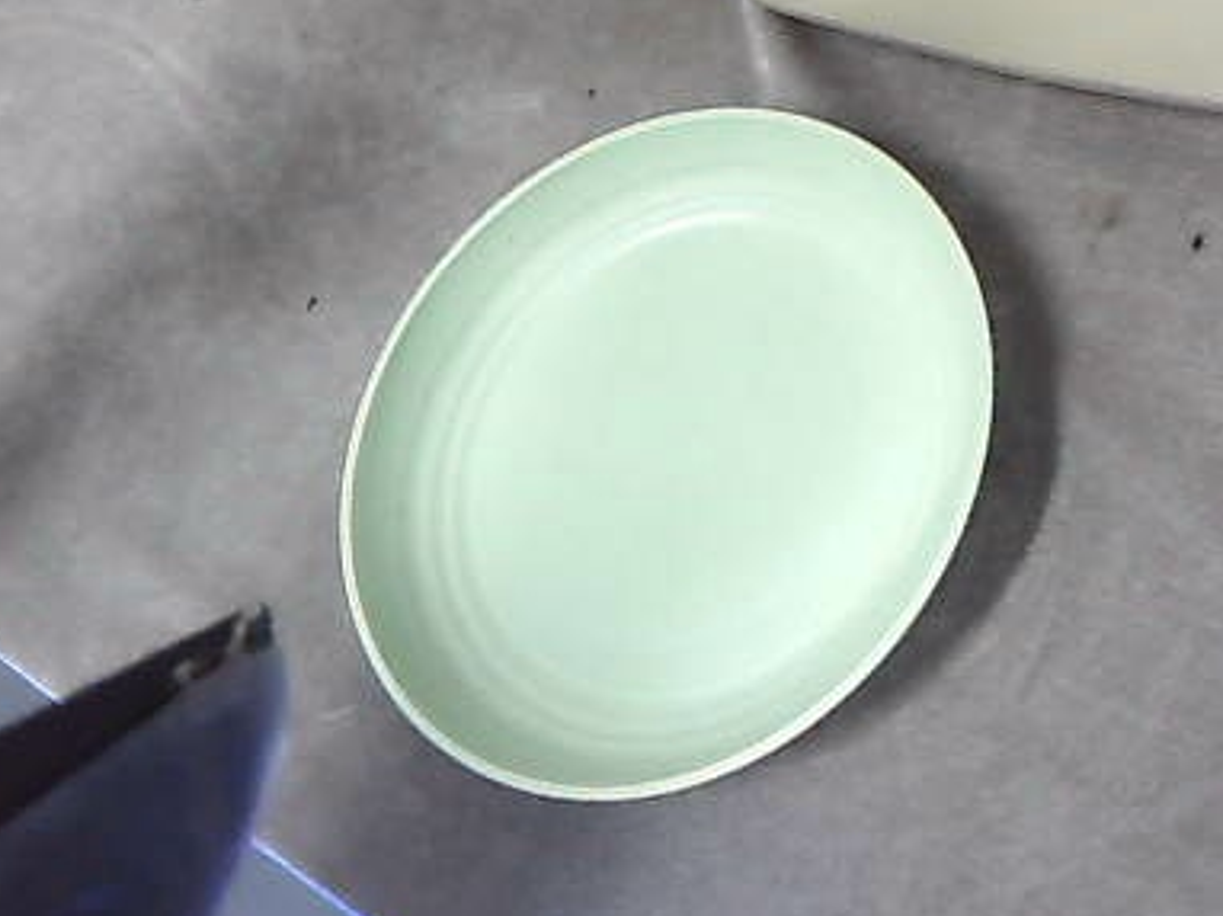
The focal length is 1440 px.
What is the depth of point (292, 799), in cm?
42.2
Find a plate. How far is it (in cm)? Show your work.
Pixel: (673, 443)
Opposite edges: (405, 716), (928, 193)
Apparent span = √((928 - 405)² + (716 - 193)²) = 740 px
True span ≈ 19.6 cm
Depth = focal length × true span / apparent span = 1440 × 19.6 / 740 = 38.1 cm
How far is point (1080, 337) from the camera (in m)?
0.38
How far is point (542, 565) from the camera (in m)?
0.41
